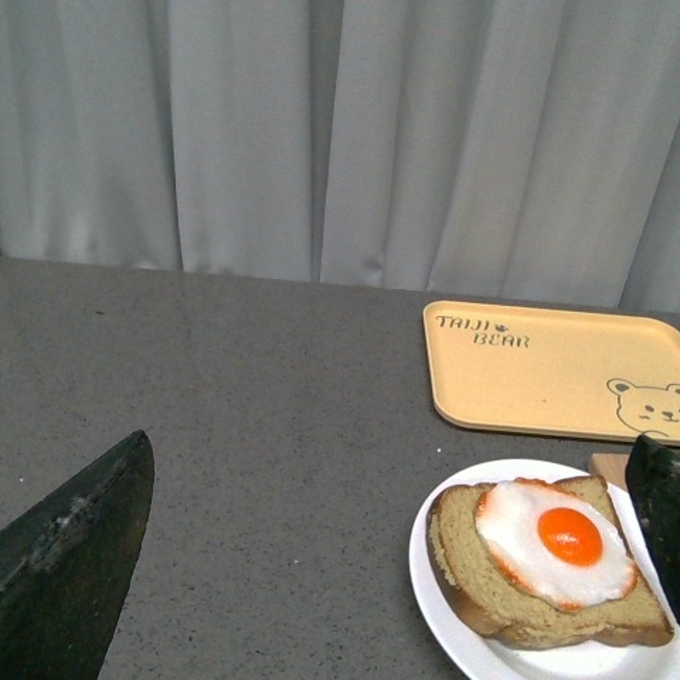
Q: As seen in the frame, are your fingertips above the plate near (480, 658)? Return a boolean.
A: True
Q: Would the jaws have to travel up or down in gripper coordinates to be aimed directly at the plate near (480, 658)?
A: down
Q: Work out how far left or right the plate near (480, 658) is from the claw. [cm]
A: right by 7.6
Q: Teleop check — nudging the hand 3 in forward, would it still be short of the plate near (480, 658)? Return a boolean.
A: True
